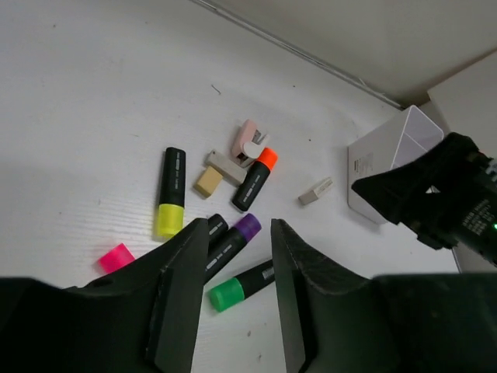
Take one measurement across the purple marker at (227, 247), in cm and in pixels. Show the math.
True size ≈ 2.6 cm
Edges: (220, 239), (235, 255)
Apparent size = √((235 − 220)² + (255 − 239)²) = 22 px
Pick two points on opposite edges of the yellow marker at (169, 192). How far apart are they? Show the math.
True size ≈ 2.5 cm
Edges: (160, 192), (184, 193)
Apparent size = √((184 − 160)² + (193 − 192)²) = 24 px
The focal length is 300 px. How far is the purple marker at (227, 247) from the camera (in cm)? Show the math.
Distance = focal length × true size ÷ apparent size = 300 × 2.6 ÷ 22 = 35.5 cm
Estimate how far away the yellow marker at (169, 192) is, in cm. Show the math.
Distance = focal length × true size ÷ apparent size = 300 × 2.5 ÷ 24 = 31.2 cm
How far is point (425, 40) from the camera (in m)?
0.665
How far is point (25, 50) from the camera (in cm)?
30.4
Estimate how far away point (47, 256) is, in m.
0.252
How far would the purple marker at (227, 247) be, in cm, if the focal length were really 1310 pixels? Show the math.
Distance = focal length × true size ÷ apparent size = 1310 × 2.6 ÷ 22 = 154.8 cm
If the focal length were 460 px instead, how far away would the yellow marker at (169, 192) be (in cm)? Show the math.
Distance = focal length × true size ÷ apparent size = 460 × 2.5 ÷ 24 = 47.9 cm
